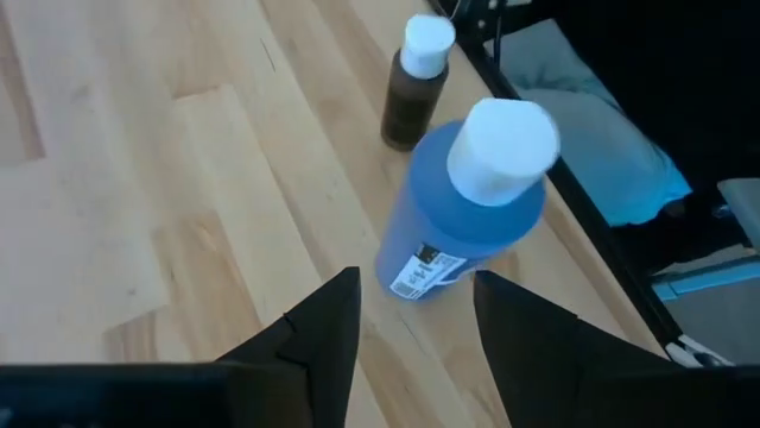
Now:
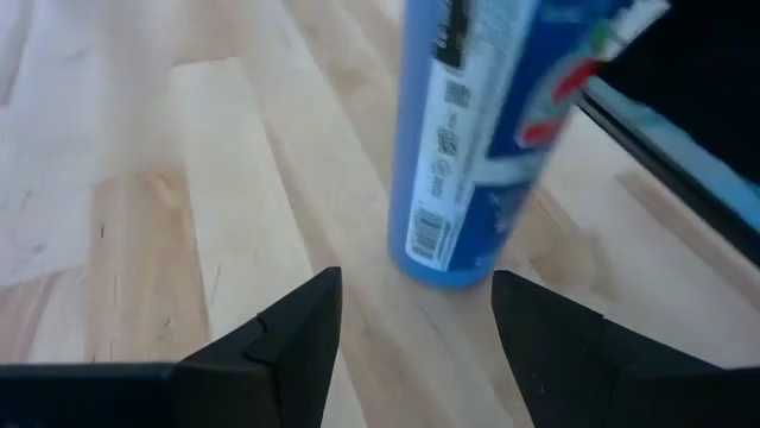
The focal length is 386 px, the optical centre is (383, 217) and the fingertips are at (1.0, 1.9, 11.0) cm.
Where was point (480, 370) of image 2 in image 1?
[444, 368]
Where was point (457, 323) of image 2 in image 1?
[428, 332]
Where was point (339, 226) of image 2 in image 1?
[341, 257]
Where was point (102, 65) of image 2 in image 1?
[110, 104]
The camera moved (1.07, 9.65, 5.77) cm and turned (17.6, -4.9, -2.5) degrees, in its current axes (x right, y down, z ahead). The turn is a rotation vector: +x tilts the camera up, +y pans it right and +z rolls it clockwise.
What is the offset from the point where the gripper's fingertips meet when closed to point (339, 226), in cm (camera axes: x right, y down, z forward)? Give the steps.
In image 1: (341, 257)
Lens distortion: small
Corrected for the turn = (341, 257) rotated by (-17.6, 4.9, 2.5) degrees = (368, 383)
Shift in y = 383 − 226 = 157 px
Pixels from centre = 383 − 217 = 166 px
Depth = (focal length × move down − pixels from centre × move ahead) / shift = (386 × 9.65 − 166 × 5.77) / 157 = (3724.9 − 957.82) / 157 = 2767.08 / 157 = 17.6 cm
Right of the camera = (x − centre x) × depth / focal length = (339 − 383) × 17.6 / 386 = -2.0 cm
Down from the camera = (y − centre y) × depth / focal length = (226 − 217) × 17.6 / 386 = 0.4 cm
From the fingertips = (right, down, depth) − fingertips = (-2.0, 0.4, 17.6) − (1.0, 1.9, 11.0) = (-3.0, -1.5, 6.6) cm
Would closing now pinch that exact spot? no
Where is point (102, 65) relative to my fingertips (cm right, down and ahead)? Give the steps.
In image 1: (110, 104)
Lens distortion: small
Corrected for the turn = (110, 104) rotated by (-17.6, 4.9, 2.5) degrees = (169, 218)
Shift in y = 218 − 65 = 153 px
Pixels from centre = 218 − 217 = 1 px
Depth = (focal length × move down − pixels from centre × move ahead) / shift = (386 × 9.65 − 1 × 5.77) / 153 = (3724.9 − 5.77) / 153 = 3719.13 / 153 = 24.3 cm
Right of the camera ≈ -18.0 cm
Down from the camera ≈ -9.6 cm
From the fingertips = (right, down, depth) − fingertips = (-18.0, -9.6, 24.3) − (1.0, 1.9, 11.0) = (-19.0, -11.5, 13.3) cm
Would closing now pinch that exact spot? no
